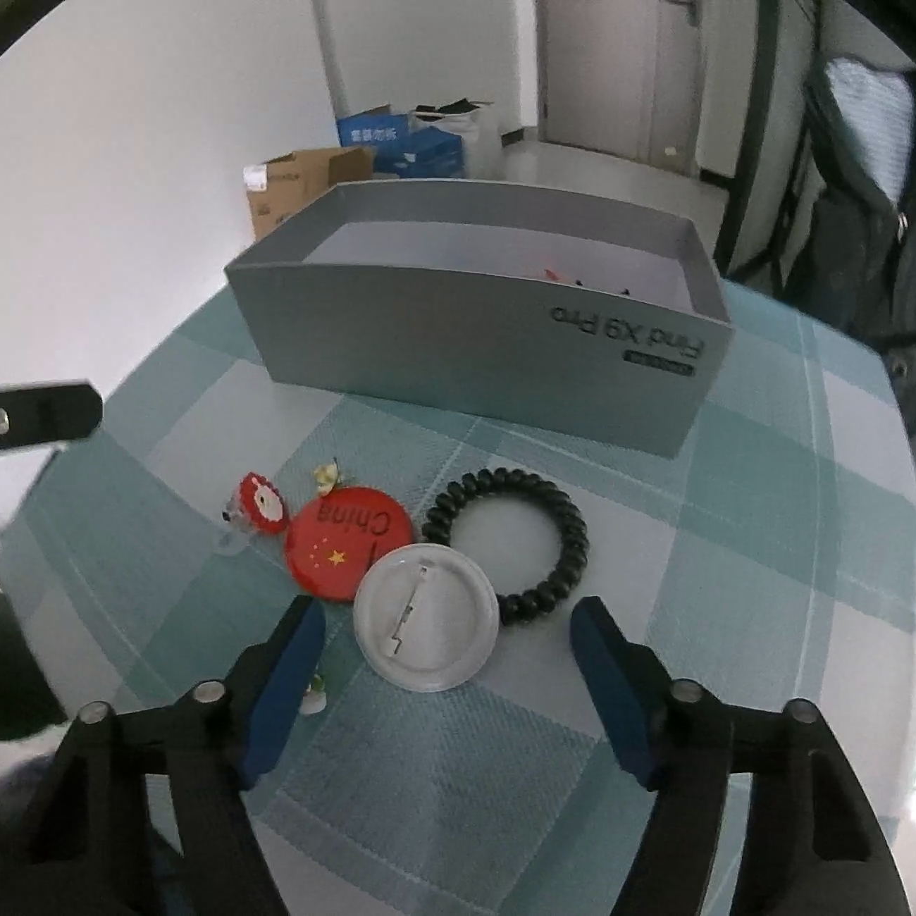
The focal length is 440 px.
Prompt: Which is smaller in the real world: the grey box near x=401, y=291 or the red round disc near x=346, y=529?
a. the red round disc b. the grey box
Response: a.

Prompt: To put the grey box near x=401, y=291 at the red round disc, which way in the frame must it move? Choose up or down.
a. down b. up
Response: a.

